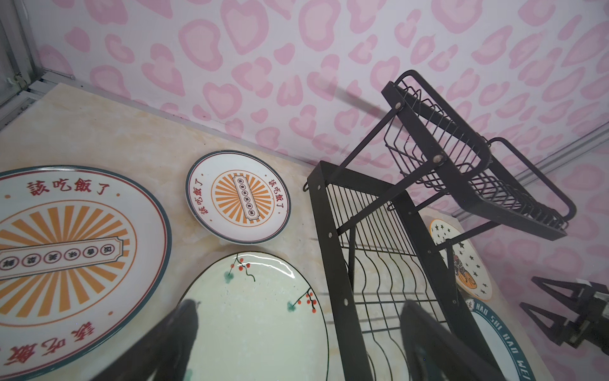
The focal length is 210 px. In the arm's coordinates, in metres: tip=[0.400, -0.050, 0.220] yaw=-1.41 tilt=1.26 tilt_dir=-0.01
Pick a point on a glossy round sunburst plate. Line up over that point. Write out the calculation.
Glossy round sunburst plate: pixel (85, 232)
Going straight down, the gripper lands at: (204, 367)
Offset right in the picture ≈ -0.161 m
Offset up in the picture ≈ 0.109 m
Picture right, in the arm's axes = (cos(yaw), sin(yaw)) = (cos(-1.41), sin(-1.41)) = (0.160, -0.987)
Picture up, in the arm's axes = (-sin(yaw), cos(yaw)) = (0.987, 0.160)
Move = offset right * picture right + offset up * picture up = -0.161 * (0.160, -0.987) + 0.109 * (0.987, 0.160) = (0.082, 0.176) m
New position = tip + move = (0.400, -0.050) + (0.082, 0.176) = (0.482, 0.126) m
Length of the move = sqrt(0.082^2 + 0.176^2) = 0.194 m
Lined up to begin with (within 0.02 m)? 0.194 >= 0.02, so no
